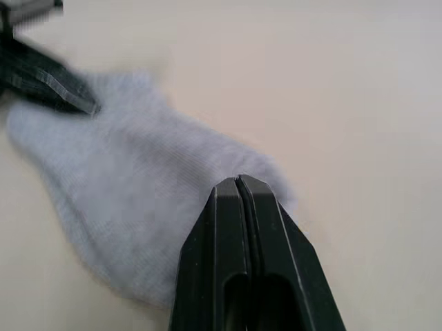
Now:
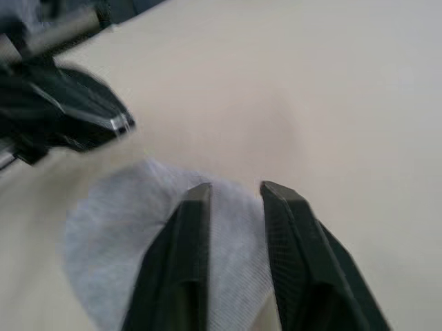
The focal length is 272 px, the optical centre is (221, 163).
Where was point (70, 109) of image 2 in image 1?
moved
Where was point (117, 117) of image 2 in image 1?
moved
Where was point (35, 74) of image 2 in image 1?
moved
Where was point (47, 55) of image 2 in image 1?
moved
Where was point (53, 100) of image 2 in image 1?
moved
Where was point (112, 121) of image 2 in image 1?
moved
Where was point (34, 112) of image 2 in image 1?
moved
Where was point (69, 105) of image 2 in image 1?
moved
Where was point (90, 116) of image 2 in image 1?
moved
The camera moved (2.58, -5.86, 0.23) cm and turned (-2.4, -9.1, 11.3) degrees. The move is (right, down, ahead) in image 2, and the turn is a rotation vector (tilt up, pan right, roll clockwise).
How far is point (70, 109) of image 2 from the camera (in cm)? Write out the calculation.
Same point in image 1: it moved, so can't triangulate
Depth ≈ 10.3 cm
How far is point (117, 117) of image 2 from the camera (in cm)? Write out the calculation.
Same point in image 1: it moved, so can't triangulate
Depth ≈ 10.2 cm
